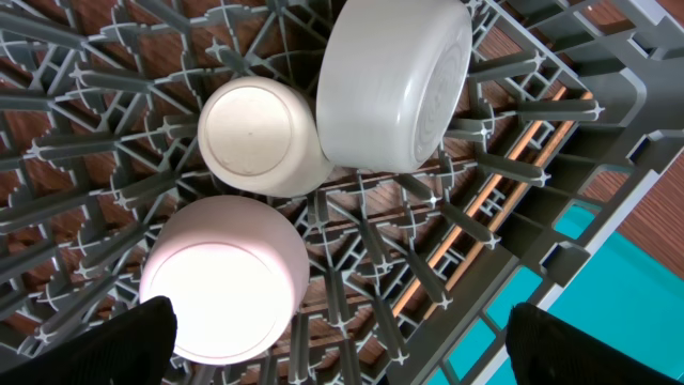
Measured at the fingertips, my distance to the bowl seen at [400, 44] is 124mm.
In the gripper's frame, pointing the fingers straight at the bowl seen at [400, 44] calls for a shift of 27mm right and 63mm up.
